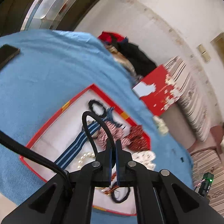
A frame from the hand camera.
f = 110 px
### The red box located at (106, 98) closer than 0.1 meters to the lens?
No

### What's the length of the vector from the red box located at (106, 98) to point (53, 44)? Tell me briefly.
Somewhere around 0.289 meters.

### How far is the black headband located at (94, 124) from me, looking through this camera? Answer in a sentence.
That's 0.223 meters.

